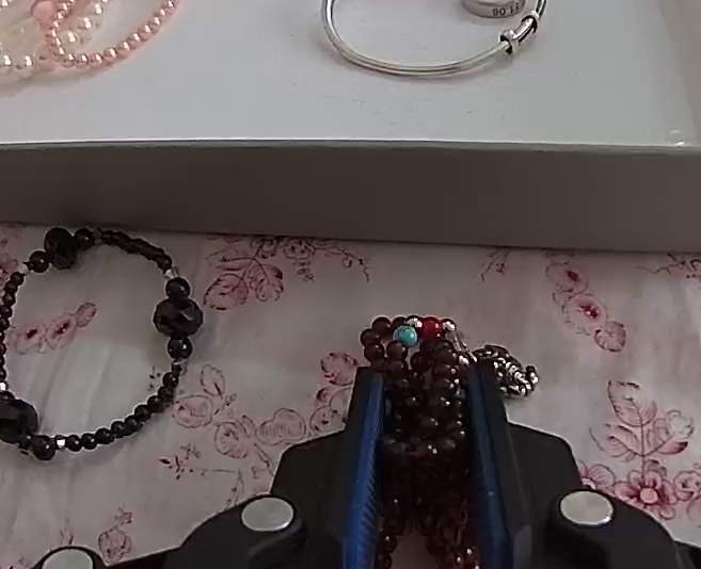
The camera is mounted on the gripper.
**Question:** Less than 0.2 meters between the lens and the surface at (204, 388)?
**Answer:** yes

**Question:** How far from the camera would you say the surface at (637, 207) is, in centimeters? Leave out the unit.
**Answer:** 12.5

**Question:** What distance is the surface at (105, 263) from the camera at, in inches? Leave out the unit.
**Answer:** 6.4

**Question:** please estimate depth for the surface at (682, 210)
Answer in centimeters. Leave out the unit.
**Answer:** 12.4

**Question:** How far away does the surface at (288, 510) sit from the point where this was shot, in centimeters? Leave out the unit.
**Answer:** 8.1

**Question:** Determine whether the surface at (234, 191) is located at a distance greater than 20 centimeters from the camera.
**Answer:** no

